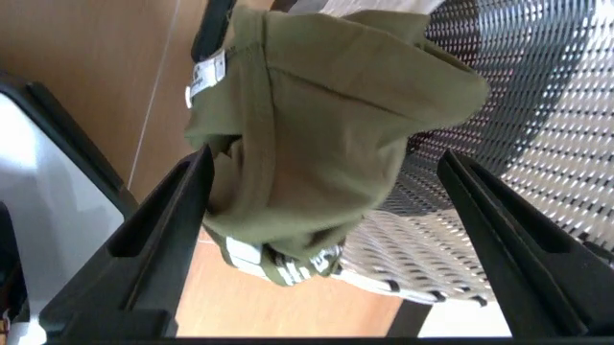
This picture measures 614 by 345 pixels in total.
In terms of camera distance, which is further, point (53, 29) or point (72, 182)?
point (53, 29)

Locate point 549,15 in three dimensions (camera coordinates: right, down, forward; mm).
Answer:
(320, -208, 405)

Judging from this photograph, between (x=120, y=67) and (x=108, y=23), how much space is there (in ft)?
0.204

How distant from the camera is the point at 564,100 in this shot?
0.387 metres

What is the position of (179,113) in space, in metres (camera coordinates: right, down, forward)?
(-0.219, -0.104, 0.537)

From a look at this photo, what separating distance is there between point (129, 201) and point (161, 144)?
10.04 inches

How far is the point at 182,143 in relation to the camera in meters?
0.558

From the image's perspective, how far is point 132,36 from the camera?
0.466m

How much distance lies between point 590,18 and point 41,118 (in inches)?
23.25

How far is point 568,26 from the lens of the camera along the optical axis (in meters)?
0.391

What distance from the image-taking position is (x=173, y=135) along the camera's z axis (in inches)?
21.50

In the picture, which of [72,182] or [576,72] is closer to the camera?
[72,182]

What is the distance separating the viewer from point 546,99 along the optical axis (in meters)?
0.403

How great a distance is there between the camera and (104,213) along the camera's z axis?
0.975 feet

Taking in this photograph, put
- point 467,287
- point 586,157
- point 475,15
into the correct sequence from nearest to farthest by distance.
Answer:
point 467,287 < point 586,157 < point 475,15

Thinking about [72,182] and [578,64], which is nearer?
[72,182]

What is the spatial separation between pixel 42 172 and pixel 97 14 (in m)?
0.292

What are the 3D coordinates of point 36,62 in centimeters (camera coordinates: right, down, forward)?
(-38.4, -15.8, 43.4)

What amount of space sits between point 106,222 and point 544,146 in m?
0.507

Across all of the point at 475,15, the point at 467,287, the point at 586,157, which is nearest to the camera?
the point at 467,287

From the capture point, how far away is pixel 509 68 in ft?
1.467

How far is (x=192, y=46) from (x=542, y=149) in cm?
52.5

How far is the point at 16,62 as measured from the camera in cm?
42.6
